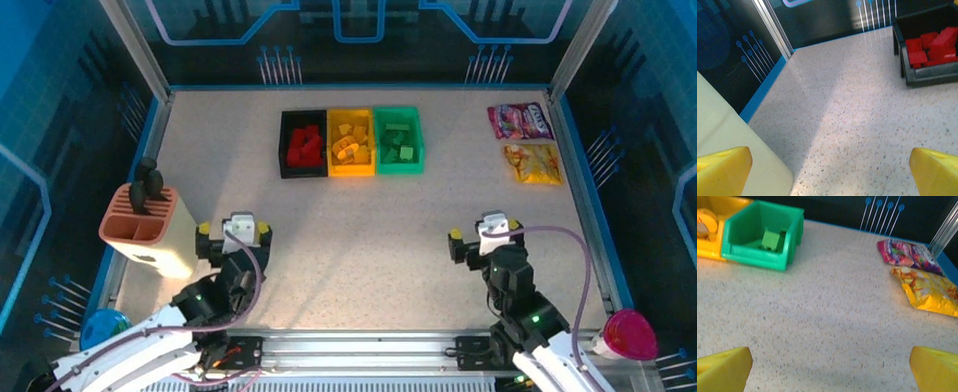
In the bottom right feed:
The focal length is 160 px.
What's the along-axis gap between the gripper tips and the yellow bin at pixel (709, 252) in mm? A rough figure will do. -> 220 mm
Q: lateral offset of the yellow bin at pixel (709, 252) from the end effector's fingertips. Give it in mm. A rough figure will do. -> left by 216 mm
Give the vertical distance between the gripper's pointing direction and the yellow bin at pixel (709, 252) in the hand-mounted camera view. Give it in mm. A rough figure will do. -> up by 16 mm
